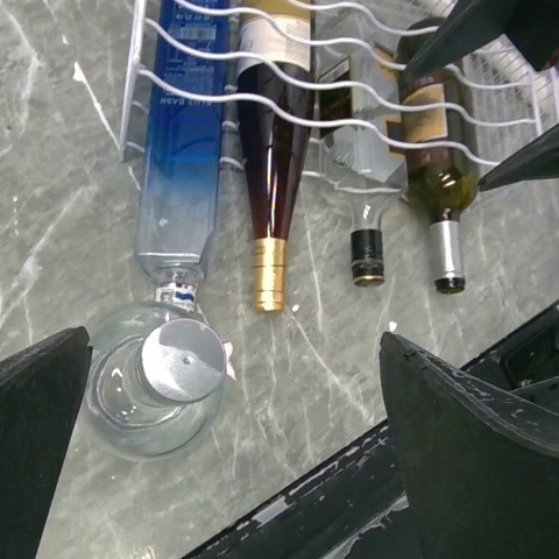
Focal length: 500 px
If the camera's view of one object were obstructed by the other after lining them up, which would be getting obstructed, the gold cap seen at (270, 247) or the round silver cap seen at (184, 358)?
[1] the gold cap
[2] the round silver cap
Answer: 1
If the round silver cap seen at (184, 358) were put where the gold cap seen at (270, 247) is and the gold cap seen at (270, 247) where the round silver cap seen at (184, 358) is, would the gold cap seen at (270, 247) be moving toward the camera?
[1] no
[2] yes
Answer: 2
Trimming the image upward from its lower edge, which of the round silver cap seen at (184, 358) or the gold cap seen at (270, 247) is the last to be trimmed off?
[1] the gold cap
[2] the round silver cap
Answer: 1
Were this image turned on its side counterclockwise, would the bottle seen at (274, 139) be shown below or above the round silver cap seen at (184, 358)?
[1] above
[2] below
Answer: 1
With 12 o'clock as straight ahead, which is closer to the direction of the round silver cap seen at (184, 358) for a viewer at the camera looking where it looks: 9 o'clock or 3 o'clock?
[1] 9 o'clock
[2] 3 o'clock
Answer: 1
